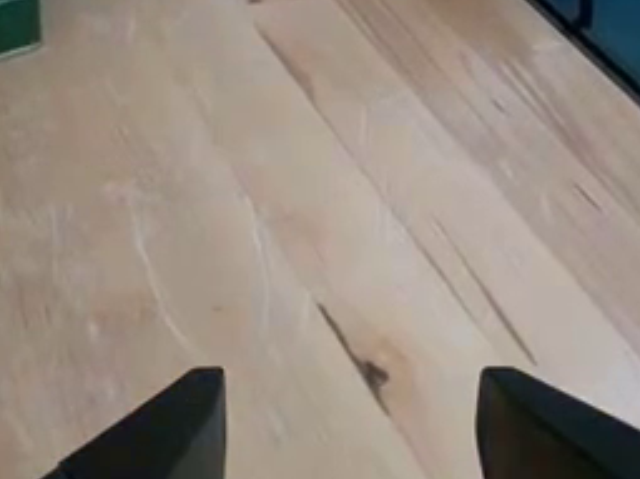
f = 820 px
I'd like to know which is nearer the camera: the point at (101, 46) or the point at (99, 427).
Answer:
Pretty sure it's the point at (99, 427).
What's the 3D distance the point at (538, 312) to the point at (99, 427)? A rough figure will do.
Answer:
approx 148 millimetres
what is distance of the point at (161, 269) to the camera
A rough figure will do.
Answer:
I'd say 252 millimetres.
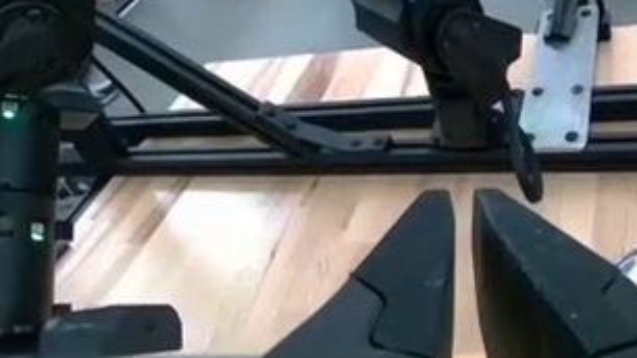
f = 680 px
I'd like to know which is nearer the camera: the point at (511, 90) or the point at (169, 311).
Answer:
Pretty sure it's the point at (169, 311).
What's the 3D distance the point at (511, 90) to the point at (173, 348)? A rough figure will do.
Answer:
approx 312 millimetres
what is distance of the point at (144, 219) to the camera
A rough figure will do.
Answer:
I'd say 598 millimetres.
